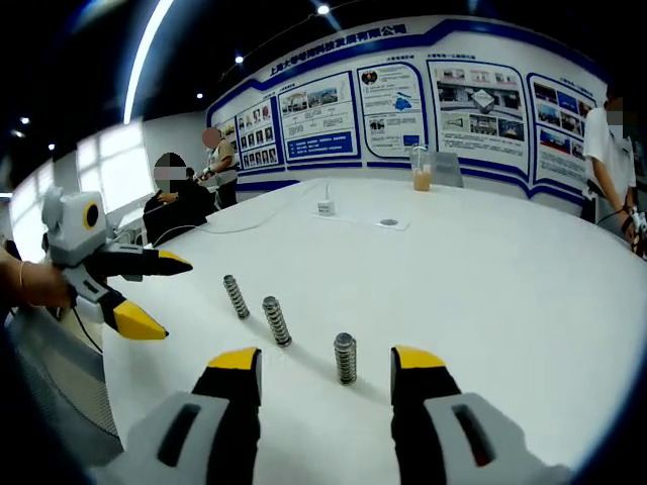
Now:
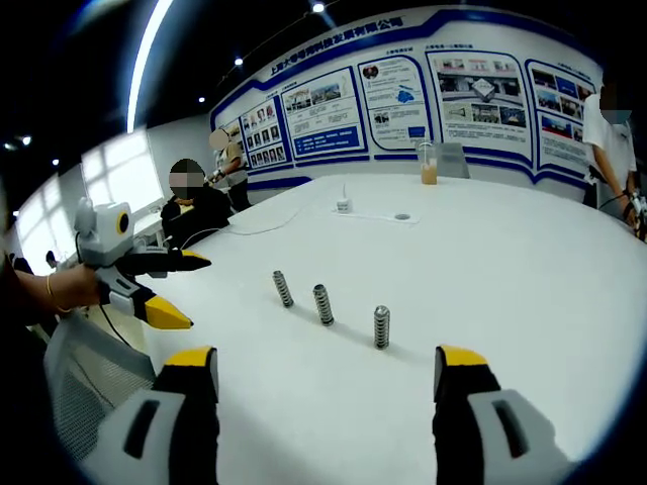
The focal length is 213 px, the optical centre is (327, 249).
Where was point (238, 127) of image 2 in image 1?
[233, 126]
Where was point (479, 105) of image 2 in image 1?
[477, 116]
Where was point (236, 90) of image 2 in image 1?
[234, 88]
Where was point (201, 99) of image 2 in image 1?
[199, 95]
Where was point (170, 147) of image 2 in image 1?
[165, 141]
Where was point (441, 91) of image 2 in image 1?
[439, 100]
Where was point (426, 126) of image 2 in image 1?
[421, 135]
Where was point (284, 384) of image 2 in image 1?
hidden
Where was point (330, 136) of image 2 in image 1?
[323, 141]
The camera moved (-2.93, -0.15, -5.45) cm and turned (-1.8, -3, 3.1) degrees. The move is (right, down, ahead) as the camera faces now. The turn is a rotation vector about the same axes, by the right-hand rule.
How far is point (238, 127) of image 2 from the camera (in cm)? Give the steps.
Match in image 1: (233, 126)
Lens distortion: too large to triangulate
Depth by eye ≈ 324.4 cm
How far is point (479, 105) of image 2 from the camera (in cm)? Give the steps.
Match in image 1: (477, 116)
Lens distortion: too large to triangulate
Depth by eye ≈ 120.4 cm
